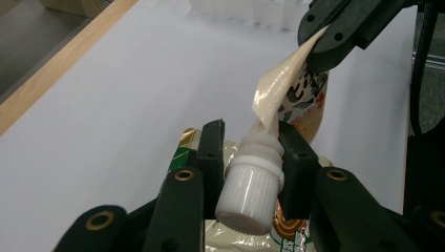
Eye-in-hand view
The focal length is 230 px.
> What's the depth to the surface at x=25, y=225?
around 25.5 cm
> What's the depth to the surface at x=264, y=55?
around 35.0 cm
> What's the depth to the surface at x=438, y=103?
around 96.1 cm
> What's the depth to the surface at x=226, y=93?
around 31.9 cm
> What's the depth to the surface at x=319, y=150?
around 26.2 cm
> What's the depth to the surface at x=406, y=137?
around 26.1 cm
